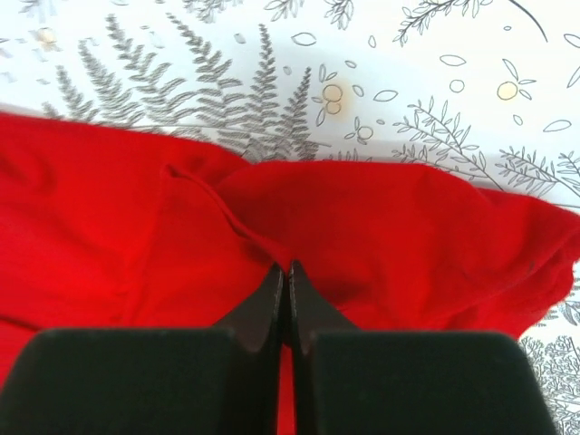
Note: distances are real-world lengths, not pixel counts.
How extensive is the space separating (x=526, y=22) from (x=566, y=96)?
0.038m

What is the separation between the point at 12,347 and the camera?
0.226m

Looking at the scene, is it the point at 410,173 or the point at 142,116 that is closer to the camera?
the point at 410,173

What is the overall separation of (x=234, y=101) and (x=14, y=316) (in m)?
0.193

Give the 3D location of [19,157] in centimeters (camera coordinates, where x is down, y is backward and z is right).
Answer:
(-3.3, -18.2, -14.0)

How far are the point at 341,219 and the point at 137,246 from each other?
0.111 meters

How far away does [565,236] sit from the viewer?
0.471ft

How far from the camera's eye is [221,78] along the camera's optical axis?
169 millimetres

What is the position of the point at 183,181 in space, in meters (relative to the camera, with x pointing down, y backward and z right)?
(-0.018, -0.166, -0.050)

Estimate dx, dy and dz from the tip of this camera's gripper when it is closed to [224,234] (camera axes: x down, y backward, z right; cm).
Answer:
(-1.3, -1.9, -3.0)

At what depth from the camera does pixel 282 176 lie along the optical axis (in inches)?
6.34

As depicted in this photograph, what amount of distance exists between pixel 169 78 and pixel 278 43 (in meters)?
0.055

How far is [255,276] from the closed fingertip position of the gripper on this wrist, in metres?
0.029

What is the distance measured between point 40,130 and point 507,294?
9.76 inches

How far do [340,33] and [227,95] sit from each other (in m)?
0.059

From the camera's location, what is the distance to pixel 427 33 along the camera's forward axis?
15.4 centimetres

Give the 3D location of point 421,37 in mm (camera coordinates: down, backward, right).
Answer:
(-81, -155, 58)

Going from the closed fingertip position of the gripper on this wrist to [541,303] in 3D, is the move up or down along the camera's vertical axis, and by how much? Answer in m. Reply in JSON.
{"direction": "down", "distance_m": 0.020}

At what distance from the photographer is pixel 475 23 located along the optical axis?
0.151m

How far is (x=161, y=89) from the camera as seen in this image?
173 millimetres

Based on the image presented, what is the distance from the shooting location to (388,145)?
0.173 m

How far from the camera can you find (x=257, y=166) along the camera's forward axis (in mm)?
160

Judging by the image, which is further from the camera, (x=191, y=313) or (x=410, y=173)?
(x=191, y=313)

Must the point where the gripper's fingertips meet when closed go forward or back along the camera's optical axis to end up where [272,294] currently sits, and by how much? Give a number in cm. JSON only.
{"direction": "back", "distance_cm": 4.6}

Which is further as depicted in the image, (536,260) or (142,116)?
(142,116)
